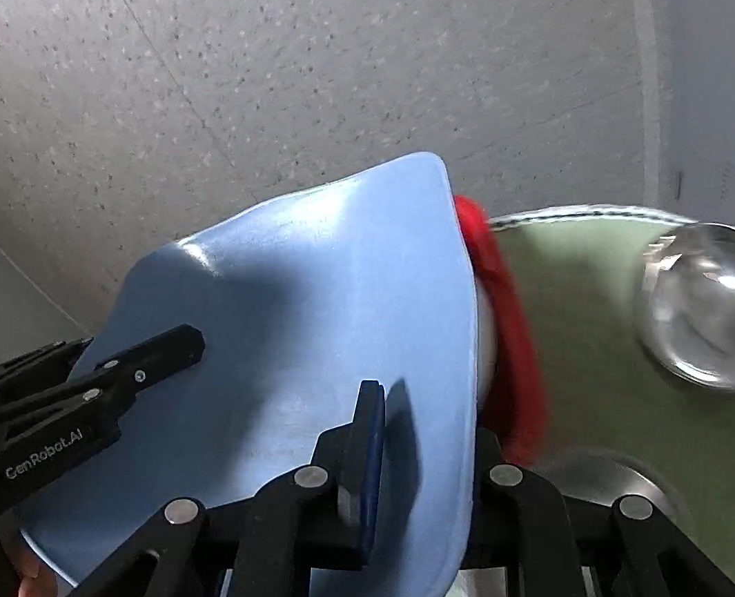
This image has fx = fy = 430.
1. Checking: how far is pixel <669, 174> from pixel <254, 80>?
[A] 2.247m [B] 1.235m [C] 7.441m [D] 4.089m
[B] 1.235m
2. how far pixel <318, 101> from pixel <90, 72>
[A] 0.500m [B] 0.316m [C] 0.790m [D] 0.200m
[A] 0.500m
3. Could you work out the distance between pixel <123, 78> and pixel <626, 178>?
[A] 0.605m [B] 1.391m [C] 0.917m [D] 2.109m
[B] 1.391m
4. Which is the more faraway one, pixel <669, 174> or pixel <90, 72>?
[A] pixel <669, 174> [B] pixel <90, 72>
[A] pixel <669, 174>
